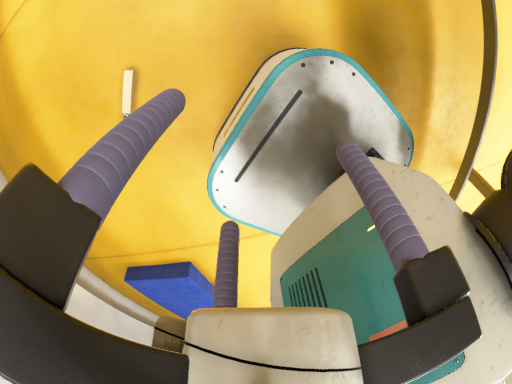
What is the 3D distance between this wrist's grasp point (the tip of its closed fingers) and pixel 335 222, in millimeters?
144

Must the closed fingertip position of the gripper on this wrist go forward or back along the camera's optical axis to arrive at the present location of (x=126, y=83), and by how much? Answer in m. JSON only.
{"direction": "forward", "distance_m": 0.337}

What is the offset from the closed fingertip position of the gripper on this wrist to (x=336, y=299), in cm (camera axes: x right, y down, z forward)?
(8.7, 13.2, 3.8)

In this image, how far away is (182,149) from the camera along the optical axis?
2.225ft

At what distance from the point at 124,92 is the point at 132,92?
2.8 cm

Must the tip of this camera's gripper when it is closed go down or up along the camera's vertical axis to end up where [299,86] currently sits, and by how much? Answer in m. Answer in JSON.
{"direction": "up", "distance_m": 0.179}

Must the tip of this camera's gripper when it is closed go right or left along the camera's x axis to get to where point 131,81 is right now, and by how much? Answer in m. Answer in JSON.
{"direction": "left", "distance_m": 0.383}

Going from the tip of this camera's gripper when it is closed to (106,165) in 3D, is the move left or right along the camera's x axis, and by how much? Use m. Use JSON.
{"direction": "left", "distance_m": 0.036}

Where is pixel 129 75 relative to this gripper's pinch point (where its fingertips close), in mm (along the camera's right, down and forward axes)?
(-385, -338, 323)

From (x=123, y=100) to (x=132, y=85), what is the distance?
59mm

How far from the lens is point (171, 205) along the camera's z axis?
0.841m

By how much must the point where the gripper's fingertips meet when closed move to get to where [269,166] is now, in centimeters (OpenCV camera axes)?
(3.3, -3.7, 31.1)

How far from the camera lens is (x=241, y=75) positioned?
21.16 inches

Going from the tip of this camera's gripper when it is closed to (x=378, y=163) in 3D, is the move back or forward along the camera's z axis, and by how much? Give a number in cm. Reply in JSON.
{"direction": "forward", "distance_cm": 7.8}

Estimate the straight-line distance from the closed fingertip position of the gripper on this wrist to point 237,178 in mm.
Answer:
326

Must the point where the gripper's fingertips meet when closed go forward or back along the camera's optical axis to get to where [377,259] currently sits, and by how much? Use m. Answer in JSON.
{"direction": "forward", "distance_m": 0.022}

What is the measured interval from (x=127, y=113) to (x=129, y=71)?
0.143 meters

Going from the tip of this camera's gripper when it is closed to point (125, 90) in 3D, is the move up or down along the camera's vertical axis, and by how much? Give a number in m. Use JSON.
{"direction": "up", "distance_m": 0.301}

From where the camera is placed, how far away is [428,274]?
49 millimetres

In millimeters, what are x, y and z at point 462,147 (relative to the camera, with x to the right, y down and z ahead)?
(1257, -271, 745)
